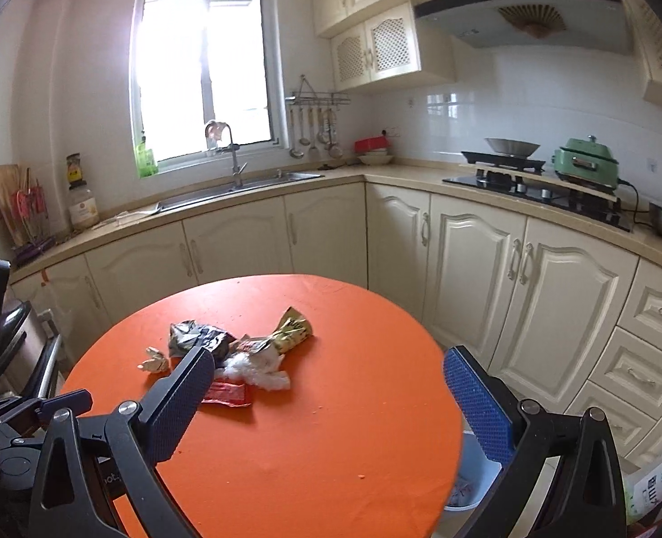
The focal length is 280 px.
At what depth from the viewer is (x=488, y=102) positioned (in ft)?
3.323

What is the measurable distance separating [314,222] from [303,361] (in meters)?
0.923

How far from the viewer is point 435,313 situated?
3.689 feet

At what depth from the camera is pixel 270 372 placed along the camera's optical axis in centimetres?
28.6

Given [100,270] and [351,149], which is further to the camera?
[351,149]

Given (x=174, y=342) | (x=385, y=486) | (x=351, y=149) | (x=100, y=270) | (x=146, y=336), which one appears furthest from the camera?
(x=351, y=149)

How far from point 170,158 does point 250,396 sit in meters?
1.468

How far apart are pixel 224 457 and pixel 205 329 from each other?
18.5cm

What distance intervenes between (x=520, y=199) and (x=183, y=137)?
1.608 meters

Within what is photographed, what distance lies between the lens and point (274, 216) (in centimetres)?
107.9

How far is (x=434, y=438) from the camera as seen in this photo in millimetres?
202

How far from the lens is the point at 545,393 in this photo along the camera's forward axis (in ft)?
2.300

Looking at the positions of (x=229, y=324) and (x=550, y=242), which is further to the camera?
(x=550, y=242)

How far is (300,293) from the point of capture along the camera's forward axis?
462mm

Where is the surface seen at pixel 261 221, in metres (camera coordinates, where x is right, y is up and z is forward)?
(-0.273, 0.188, 1.059)

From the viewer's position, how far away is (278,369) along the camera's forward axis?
30.5 centimetres

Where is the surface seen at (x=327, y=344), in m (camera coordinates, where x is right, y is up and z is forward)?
(-0.005, -0.095, 0.342)
